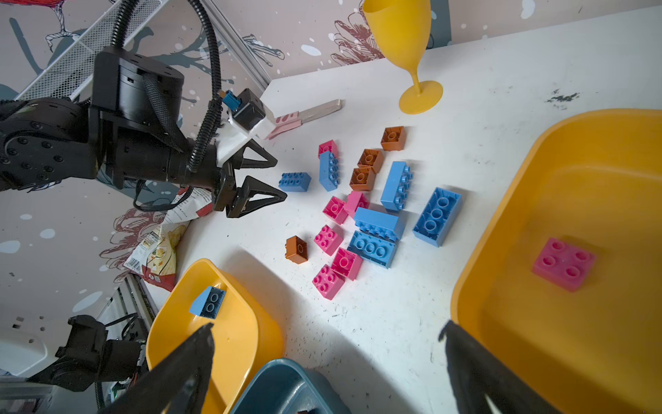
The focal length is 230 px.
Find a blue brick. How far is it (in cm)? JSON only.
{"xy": [382, 225], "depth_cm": 30.4}
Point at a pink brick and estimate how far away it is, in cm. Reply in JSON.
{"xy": [564, 263], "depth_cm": 20.5}
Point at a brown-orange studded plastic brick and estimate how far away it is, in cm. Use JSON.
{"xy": [394, 137], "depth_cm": 38.8}
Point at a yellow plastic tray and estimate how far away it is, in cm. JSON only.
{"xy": [578, 342], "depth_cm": 19.3}
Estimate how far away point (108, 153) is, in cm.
24.9
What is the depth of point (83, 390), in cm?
38.8
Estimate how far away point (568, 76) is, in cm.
30.4
